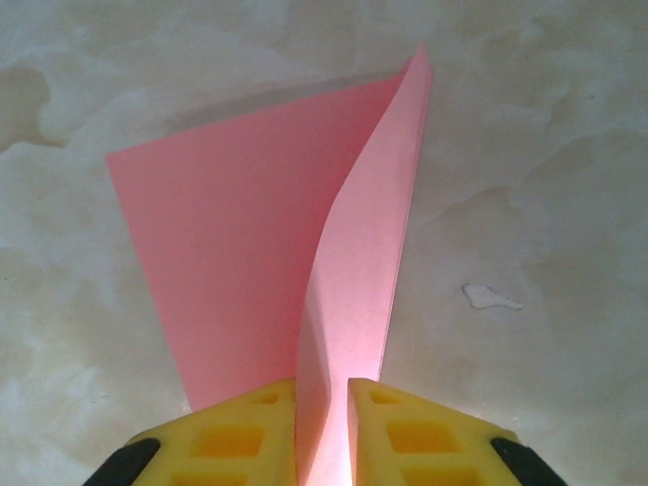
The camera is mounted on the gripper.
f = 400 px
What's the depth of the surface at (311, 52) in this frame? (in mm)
112 mm
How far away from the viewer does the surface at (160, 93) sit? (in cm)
12 cm
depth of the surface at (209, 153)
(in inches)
5 in
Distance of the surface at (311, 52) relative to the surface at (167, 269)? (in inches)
3 in
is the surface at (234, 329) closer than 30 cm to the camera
yes
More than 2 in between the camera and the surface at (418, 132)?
yes
